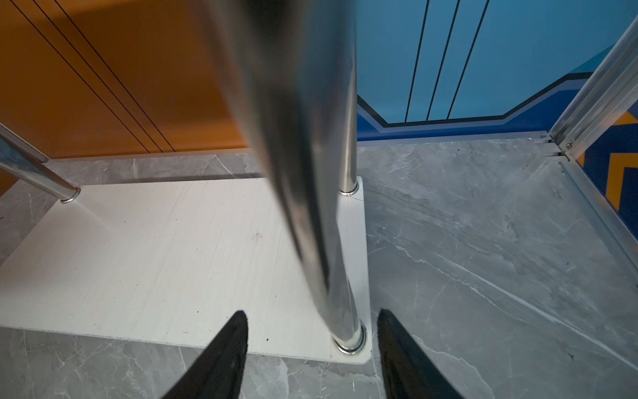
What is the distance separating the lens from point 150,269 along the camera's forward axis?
0.272 meters

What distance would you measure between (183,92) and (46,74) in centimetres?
26.2

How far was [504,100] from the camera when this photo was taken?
0.372 m

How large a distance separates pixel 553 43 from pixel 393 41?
0.706ft

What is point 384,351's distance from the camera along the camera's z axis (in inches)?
3.30

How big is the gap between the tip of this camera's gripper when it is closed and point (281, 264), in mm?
159

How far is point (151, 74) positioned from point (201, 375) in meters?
0.491

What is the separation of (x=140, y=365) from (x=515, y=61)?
63.7 cm

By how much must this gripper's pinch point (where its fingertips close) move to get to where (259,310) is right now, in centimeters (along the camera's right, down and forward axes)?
(-5.2, 6.0, 13.0)

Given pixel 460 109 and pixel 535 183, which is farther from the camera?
pixel 460 109

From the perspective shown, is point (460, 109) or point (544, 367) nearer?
point (544, 367)

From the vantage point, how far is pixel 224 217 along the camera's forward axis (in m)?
0.298

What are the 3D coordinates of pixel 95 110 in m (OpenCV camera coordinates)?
(-0.459, -0.164, 0.474)

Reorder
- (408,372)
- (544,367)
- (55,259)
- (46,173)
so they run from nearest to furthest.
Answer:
(408,372), (544,367), (55,259), (46,173)

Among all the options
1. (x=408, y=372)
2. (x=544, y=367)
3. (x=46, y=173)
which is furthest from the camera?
(x=46, y=173)

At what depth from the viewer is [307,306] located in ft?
0.719

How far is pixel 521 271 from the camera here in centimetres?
26.6

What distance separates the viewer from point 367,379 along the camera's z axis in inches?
9.14

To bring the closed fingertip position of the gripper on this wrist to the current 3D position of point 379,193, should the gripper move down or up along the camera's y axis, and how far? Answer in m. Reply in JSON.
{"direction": "up", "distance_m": 0.050}

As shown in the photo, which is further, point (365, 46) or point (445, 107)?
point (445, 107)

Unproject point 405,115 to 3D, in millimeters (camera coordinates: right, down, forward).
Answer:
(172, -133, 411)

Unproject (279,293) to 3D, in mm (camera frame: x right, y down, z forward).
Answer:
(-33, 97, 231)

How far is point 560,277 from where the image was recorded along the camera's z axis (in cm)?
25.5

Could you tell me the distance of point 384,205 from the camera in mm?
345

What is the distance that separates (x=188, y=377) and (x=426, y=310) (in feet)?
0.884

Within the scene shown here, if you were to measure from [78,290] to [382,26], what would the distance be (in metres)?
0.507

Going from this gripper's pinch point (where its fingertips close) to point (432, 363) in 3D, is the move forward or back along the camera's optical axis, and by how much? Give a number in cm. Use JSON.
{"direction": "back", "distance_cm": 2.9}
